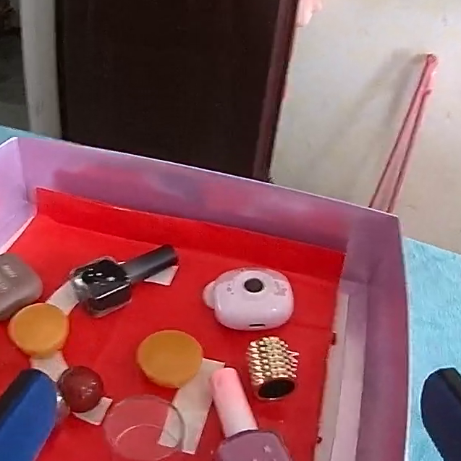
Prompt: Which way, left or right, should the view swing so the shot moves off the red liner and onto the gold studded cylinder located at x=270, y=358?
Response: right

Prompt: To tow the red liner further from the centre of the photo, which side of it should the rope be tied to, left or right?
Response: left

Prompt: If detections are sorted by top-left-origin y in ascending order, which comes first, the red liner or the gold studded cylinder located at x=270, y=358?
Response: the red liner

